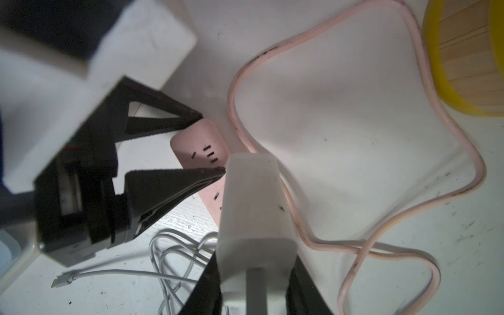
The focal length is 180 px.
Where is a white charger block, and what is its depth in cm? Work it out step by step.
Position in the image: (256, 243)
Edge pixels: (220, 227), (296, 237)
Span in the image = √((296 - 220)² + (237 - 227)²) = 77 px
Physical span ≈ 3.0 cm
Depth = focal length · physical span / span in the image = 180 · 3.0 / 77 = 7.0 cm
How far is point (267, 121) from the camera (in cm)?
18.6
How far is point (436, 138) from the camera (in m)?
0.196
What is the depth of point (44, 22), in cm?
3.9
